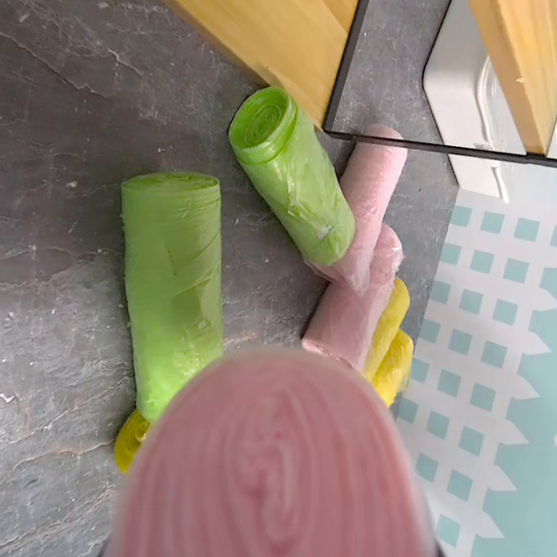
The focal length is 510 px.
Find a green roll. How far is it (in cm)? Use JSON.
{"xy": [285, 162], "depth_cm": 32.3}
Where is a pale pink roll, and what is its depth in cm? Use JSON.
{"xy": [346, 316], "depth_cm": 44.5}
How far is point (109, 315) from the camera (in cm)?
28.8
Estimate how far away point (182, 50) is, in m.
0.295
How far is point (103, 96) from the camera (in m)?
0.261
